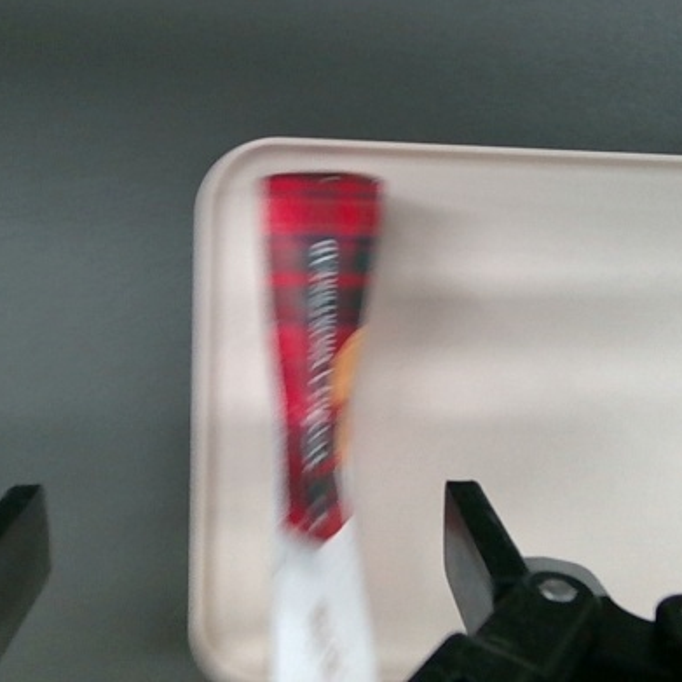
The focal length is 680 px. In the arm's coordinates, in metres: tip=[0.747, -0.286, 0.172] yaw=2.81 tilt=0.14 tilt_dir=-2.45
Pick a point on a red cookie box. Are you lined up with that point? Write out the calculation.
Red cookie box: pixel (321, 367)
Spot straight below the gripper: (240, 364)
Gap right in the picture ~ 0.031 m
Gap up in the picture ~ 0.012 m
Picture right, in the arm's axes = (cos(yaw), sin(yaw)) = (cos(2.81), sin(2.81)) = (-0.946, 0.326)
Picture up, in the arm's axes = (-sin(yaw), cos(yaw)) = (-0.326, -0.946)
Move = gap right * picture right + gap up * picture up = 0.031 * (-0.946, 0.326) + 0.012 * (-0.326, -0.946) = (-0.033, -0.001) m
Goal = tip + move = (0.747, -0.286) + (-0.033, -0.001) = (0.714, -0.287) m
Distance to move = sqrt((-0.033)**2 + (-0.001)**2) = 0.033 m
Lined up (within 0.02 m)? 0.033 >= 0.02, so no
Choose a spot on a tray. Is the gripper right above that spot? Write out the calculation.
Tray: pixel (602, 367)
Spot straight below the gripper: (240, 364)
Gap right in the picture ~ 0.182 m
Gap up in the picture ~ -0.007 m
Picture right, in the arm's axes = (cos(yaw), sin(yaw)) = (cos(2.81), sin(2.81)) = (-0.946, 0.326)
Picture up, in the arm's axes = (-sin(yaw), cos(yaw)) = (-0.326, -0.946)
Move = gap right * picture right + gap up * picture up = 0.182 * (-0.946, 0.326) + (-0.007) * (-0.326, -0.946) = (-0.170, 0.066) m
Goal = tip + move = (0.747, -0.286) + (-0.170, 0.066) = (0.577, -0.220) m
Distance to move = sqrt((-0.170)**2 + 0.066**2) = 0.182 m
Lined up (within 0.02 m)? 0.182 >= 0.02, so no
